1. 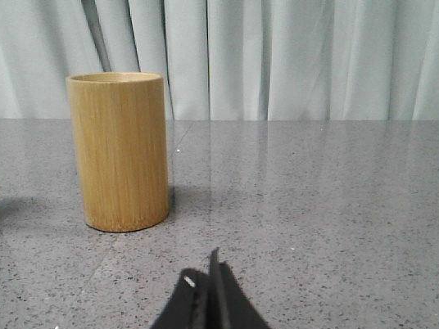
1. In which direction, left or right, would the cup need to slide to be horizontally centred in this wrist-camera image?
right
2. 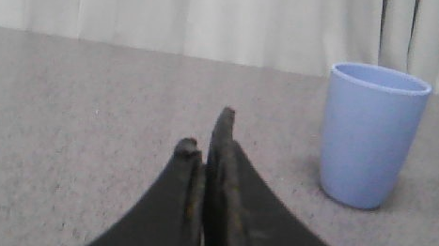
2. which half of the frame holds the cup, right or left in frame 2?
right
